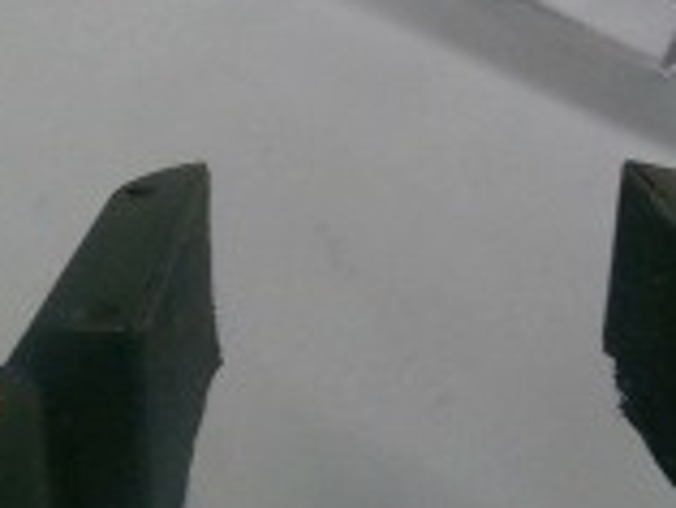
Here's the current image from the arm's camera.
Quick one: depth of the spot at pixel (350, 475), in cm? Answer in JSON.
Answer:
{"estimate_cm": 16.1}
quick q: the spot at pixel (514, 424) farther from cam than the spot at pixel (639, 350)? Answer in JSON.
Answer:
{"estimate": true}
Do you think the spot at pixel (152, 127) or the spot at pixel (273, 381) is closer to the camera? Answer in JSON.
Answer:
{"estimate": "spot at pixel (273, 381)"}
